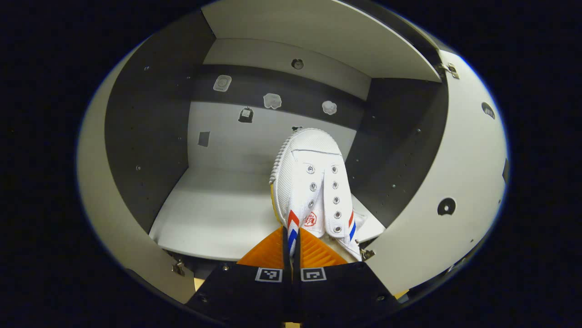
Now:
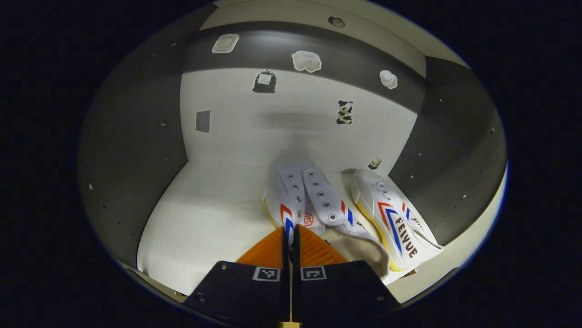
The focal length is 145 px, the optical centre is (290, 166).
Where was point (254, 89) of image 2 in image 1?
[239, 119]
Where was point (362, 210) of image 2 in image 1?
hidden
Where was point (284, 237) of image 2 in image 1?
on the gripper
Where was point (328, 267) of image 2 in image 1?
on the gripper
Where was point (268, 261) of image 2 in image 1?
on the gripper
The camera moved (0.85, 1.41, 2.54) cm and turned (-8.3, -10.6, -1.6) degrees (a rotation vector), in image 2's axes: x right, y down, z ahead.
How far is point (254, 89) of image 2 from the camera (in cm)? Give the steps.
Match in image 1: (239, 119)
Lens distortion: too large to triangulate
Estimated depth ≈ 18.5 cm
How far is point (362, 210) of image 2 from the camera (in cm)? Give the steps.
Match in image 1: hidden, so can't triangulate
Estimated depth ≈ 19.4 cm
